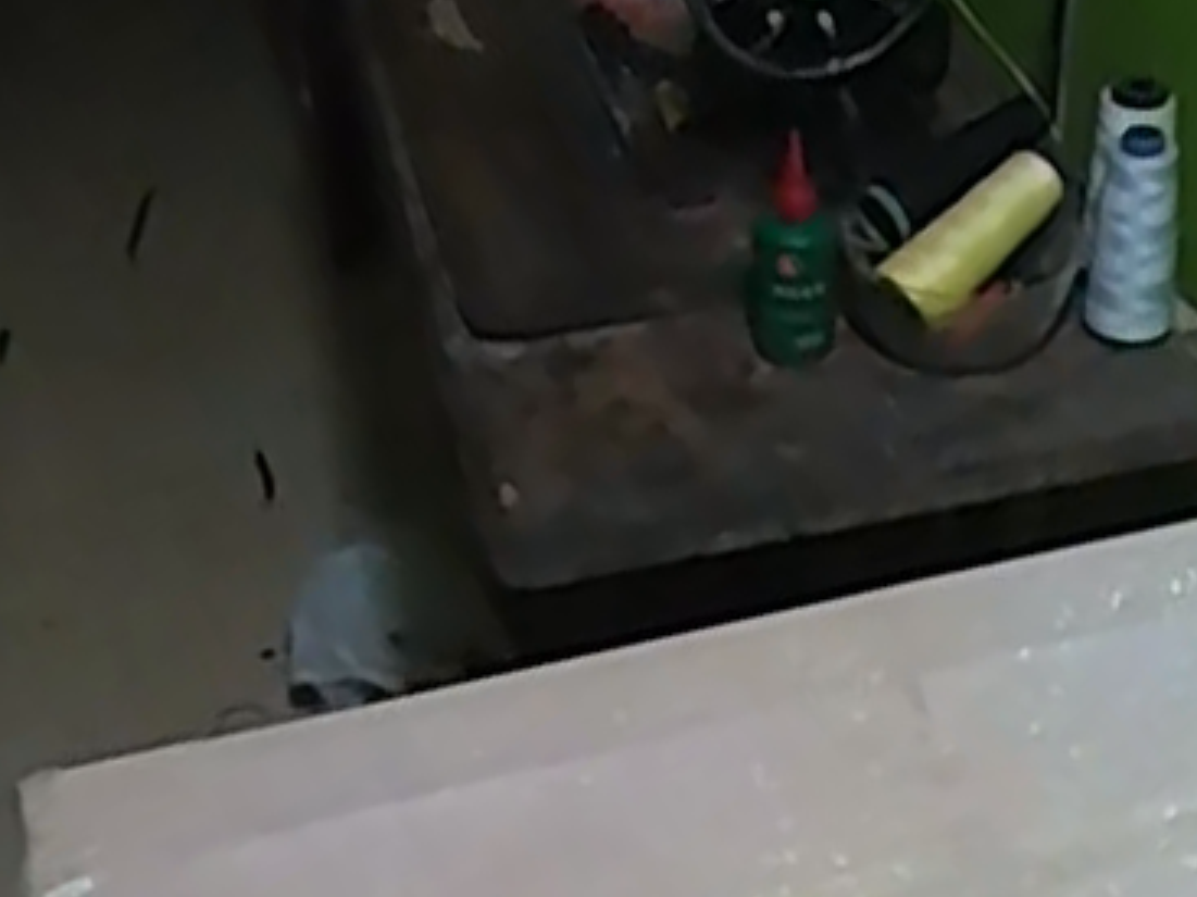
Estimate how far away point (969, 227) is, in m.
1.02
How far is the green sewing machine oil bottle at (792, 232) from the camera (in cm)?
101.1
